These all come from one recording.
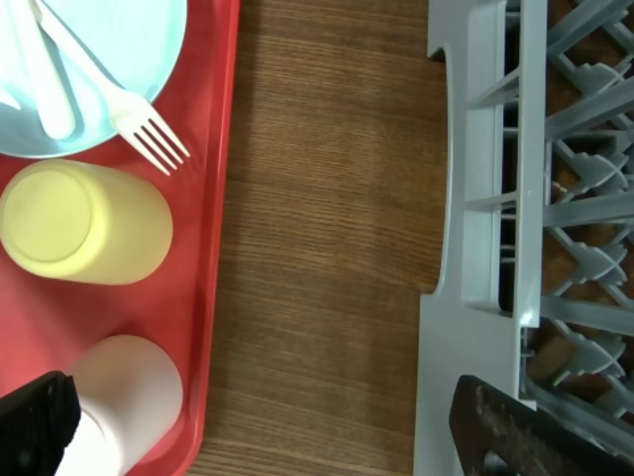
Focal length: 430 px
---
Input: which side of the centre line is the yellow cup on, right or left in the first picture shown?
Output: left
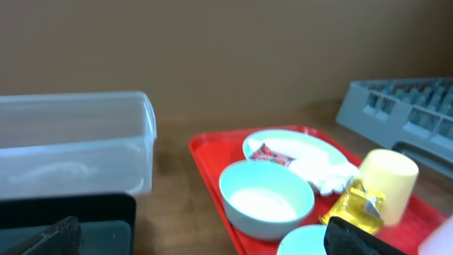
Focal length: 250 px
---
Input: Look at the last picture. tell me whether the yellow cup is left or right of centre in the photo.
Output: right
